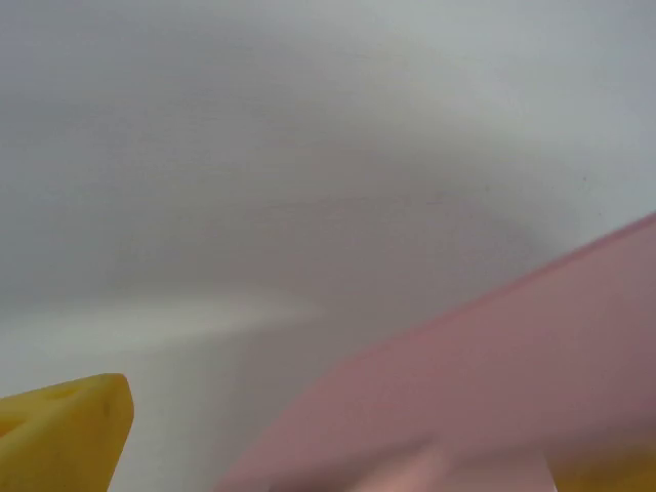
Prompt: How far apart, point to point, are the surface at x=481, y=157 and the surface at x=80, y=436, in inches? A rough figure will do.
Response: 11

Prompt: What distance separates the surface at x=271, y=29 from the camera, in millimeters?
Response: 242

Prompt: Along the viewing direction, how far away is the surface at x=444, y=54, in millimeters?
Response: 296

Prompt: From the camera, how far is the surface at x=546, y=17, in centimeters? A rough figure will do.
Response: 36

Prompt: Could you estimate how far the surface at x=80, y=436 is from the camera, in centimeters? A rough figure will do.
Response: 8

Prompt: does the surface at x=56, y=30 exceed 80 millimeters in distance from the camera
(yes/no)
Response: yes

